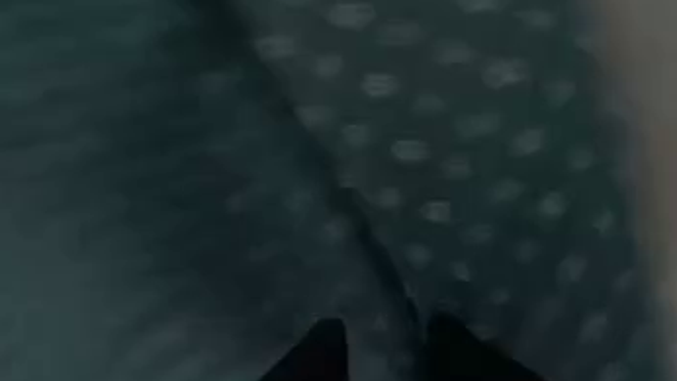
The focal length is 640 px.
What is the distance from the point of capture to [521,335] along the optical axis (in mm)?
119

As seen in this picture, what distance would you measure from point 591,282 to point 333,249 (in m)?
0.049

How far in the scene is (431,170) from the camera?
4.64 inches

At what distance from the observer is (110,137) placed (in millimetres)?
131

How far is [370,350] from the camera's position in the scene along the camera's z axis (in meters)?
0.126

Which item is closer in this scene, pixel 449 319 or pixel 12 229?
pixel 449 319

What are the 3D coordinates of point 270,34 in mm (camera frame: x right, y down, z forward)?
(-12, -29, 118)

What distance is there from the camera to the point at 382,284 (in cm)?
12.4

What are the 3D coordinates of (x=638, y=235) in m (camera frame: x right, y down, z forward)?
(0.055, 0.008, 0.116)

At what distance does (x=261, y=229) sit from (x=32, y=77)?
57 mm

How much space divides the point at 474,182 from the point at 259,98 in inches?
1.73

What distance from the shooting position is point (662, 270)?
0.118 m

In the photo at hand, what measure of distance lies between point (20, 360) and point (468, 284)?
109 mm

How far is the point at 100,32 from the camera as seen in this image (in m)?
0.125

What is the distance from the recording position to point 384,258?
0.123 meters

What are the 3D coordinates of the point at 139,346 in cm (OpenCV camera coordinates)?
(-4.5, 3.6, 14.2)

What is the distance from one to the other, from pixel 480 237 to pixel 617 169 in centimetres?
2.7

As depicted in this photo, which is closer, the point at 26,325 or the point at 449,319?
the point at 449,319

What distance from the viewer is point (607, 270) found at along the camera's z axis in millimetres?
117

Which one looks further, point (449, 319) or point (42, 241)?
point (42, 241)
